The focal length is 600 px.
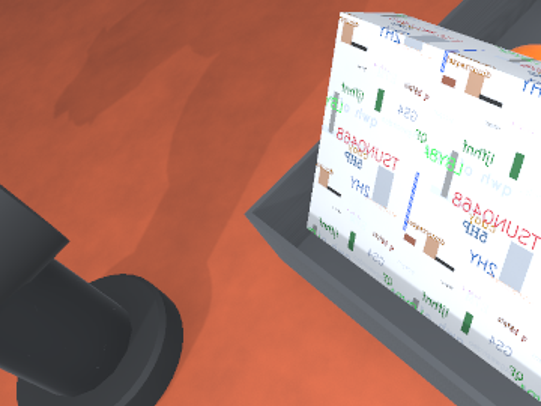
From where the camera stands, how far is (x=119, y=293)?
55.3 cm

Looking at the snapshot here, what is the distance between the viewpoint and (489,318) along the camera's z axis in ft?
1.169

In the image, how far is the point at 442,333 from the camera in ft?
1.414

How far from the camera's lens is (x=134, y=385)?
488mm

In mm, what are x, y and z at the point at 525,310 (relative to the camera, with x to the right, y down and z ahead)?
(150, 63, 333)

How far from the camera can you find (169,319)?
1.716 feet

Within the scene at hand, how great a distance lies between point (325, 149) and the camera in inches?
17.87

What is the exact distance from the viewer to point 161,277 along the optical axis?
1.945ft

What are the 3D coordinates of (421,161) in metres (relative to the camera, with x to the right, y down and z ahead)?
(0.099, -0.027, 0.377)

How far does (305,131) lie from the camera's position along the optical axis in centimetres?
62.6

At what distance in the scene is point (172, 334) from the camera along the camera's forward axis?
519mm
